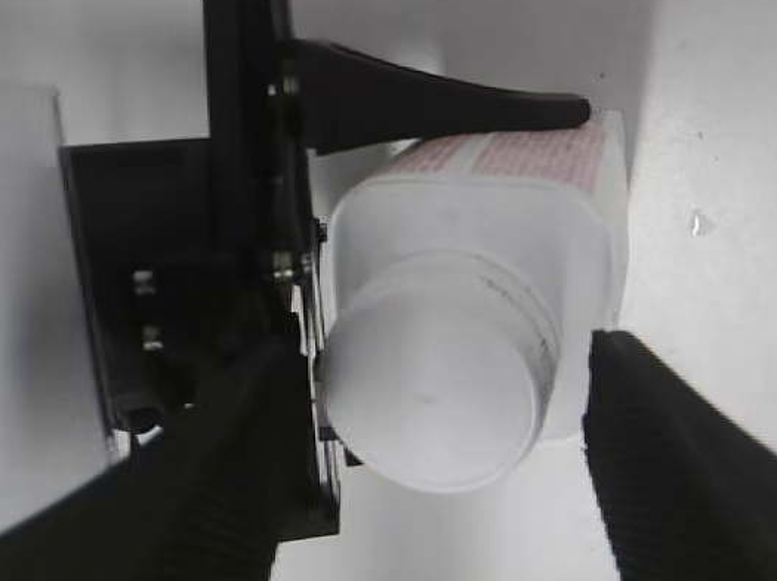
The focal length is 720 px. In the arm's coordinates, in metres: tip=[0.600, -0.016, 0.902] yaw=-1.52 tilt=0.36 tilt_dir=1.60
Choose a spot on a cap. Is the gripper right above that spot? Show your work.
Cap: pixel (435, 395)
Spot straight below the gripper: (445, 387)
Gap right in the image: about 0.002 m
Gap up in the image: about 0.006 m
Image right, in the arm's axes = (cos(yaw), sin(yaw)) = (cos(-1.52), sin(-1.52)) = (0.051, -0.999)
Image up, in the arm's axes = (-sin(yaw), cos(yaw)) = (0.999, 0.051)
Move = gap right * image right + gap up * image up = 0.002 * (0.051, -0.999) + 0.006 * (0.999, 0.051) = (0.006, -0.002) m
Target = tip + move = (0.600, -0.016) + (0.006, -0.002) = (0.606, -0.018) m
Distance to move = sqrt(0.006^2 + (-0.002)^2) = 0.006 m
Lined up (within 0.02 m)? 0.006 < 0.02, so yes
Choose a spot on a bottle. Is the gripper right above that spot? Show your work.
Bottle: pixel (478, 249)
Spot straight below the gripper: (445, 387)
Gap right in the image: about 0.003 m
Gap up in the image: about 0.023 m
Image right, in the arm's axes = (cos(yaw), sin(yaw)) = (cos(-1.52), sin(-1.52)) = (0.051, -0.999)
Image up, in the arm's axes = (-sin(yaw), cos(yaw)) = (0.999, 0.051)
Move = gap right * image right + gap up * image up = 0.003 * (0.051, -0.999) + 0.023 * (0.999, 0.051) = (0.023, -0.002) m
Target = tip + move = (0.600, -0.016) + (0.023, -0.002) = (0.623, -0.018) m
Distance to move = sqrt(0.023^2 + (-0.002)^2) = 0.023 m
Lined up (within 0.02 m)? 0.023 >= 0.02, so no
